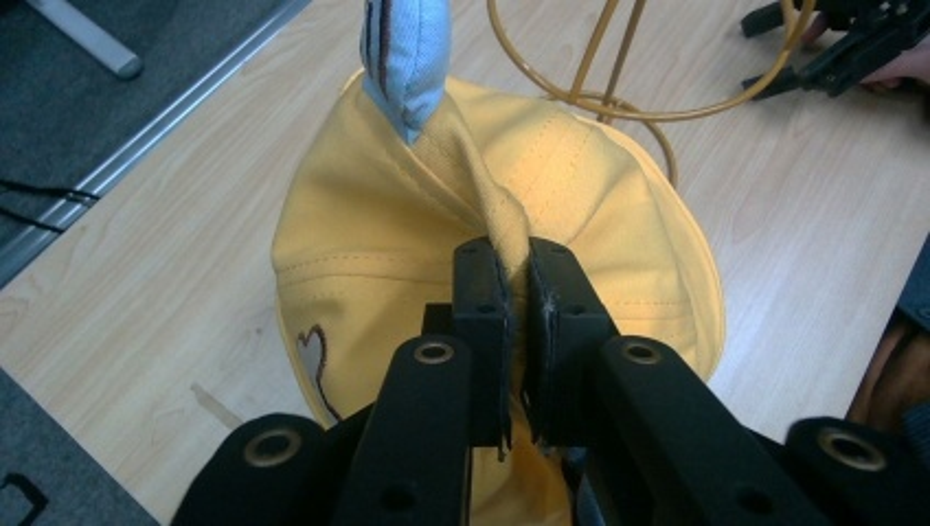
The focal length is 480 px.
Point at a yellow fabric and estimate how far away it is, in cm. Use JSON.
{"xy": [514, 169], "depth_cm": 14.1}
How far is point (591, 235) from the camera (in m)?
0.136
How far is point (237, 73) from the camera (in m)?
0.463
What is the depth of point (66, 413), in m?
0.362
